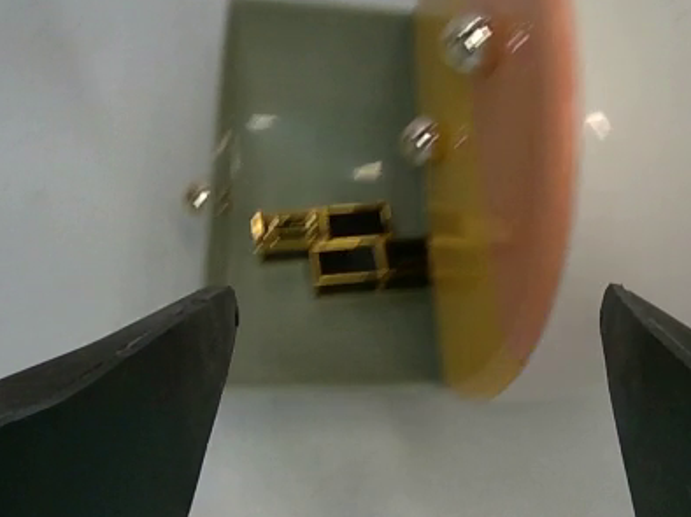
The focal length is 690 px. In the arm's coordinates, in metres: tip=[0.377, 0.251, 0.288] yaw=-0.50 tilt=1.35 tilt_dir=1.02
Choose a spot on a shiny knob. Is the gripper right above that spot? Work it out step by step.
Shiny knob: at (467, 35)
Spot straight below the gripper: (323, 460)
Error right in the picture ≈ 0.023 m
Error up in the picture ≈ 0.116 m
Picture right, in the arm's axes = (cos(yaw), sin(yaw)) = (cos(-0.50), sin(-0.50)) = (0.878, -0.479)
Picture up, in the arm's axes = (-sin(yaw), cos(yaw)) = (0.479, 0.878)
Move = error right × picture right + error up × picture up = 0.023 × (0.878, -0.479) + 0.116 × (0.479, 0.878) = (0.076, 0.091) m
New position = tip + move = (0.377, 0.251) + (0.076, 0.091) = (0.453, 0.342) m
Distance to move = √(0.076² + 0.091²) = 0.119 m
Lined up (within 0.02 m)? 0.119 ≥ 0.02, so no
